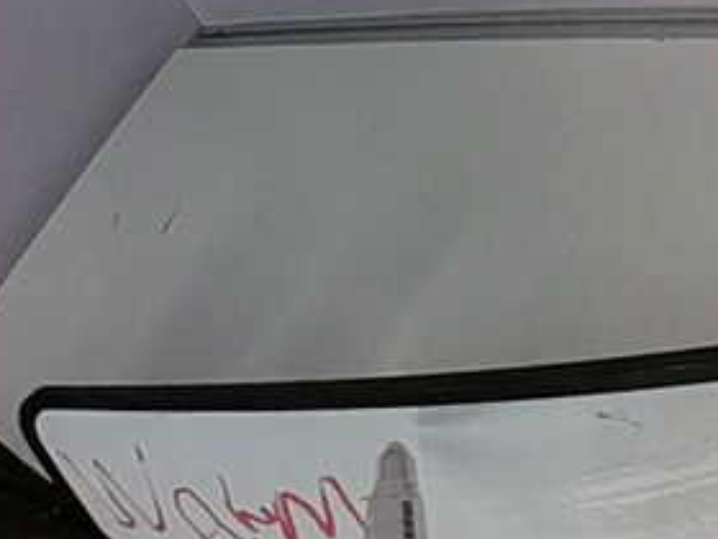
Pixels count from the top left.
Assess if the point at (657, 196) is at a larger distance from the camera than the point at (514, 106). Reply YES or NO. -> NO
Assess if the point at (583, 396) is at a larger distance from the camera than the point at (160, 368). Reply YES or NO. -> NO
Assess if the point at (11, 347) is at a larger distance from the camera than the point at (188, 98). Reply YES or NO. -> NO
